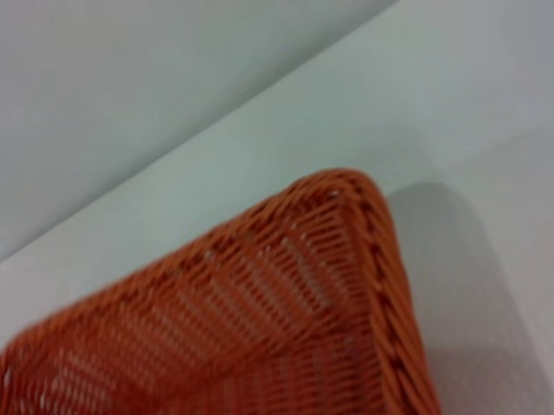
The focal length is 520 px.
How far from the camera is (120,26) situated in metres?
0.37

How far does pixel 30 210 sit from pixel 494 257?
0.42 meters

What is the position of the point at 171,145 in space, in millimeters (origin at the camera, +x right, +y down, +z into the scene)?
(-101, -57, 477)

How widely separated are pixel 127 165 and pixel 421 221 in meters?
0.29

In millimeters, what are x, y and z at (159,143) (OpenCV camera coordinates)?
(-111, -58, 472)

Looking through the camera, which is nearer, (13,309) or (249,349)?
(249,349)

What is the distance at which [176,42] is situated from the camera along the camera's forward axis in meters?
0.39

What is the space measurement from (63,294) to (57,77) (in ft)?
0.61

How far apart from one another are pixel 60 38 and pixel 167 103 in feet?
0.31

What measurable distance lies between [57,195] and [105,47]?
0.591 feet

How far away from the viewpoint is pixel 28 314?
477 mm

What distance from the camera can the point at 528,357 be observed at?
24.6cm

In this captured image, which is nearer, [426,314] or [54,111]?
[426,314]

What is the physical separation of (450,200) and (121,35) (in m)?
0.25

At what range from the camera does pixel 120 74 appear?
40.2 cm

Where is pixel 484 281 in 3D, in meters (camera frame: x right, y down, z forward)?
(0.103, 0.037, 0.270)

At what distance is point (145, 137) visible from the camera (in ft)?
1.52

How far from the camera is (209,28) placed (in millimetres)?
383

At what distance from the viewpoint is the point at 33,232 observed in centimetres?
53.4

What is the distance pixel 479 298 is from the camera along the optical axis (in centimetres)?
26.8
